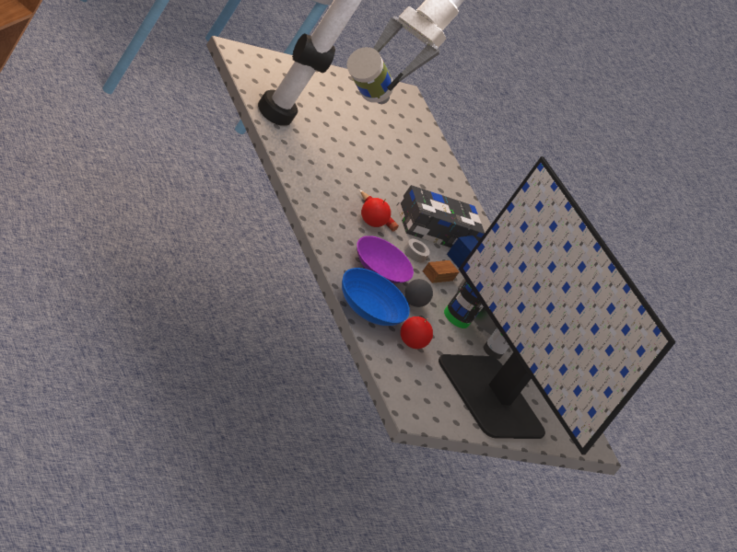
Measured from the camera, the box seen at (438, 217) is 5.61 m away.
Straight-line distance, the monitor seen at (555, 319) to the box seen at (438, 217): 0.52 m.
As the crow flies, the block seen at (440, 271) to pixel (450, 318) is 0.12 m.
Pixel (488, 467) is at a depth of 6.28 m.
From the lens, the monitor seen at (555, 319) is about 5.19 m away.
The picture puts pixel (328, 546) at a depth of 5.73 m.
In camera coordinates, the block seen at (440, 271) has a depth of 5.52 m.
Along the camera's viewing axis, pixel (450, 318) is 5.44 m out.
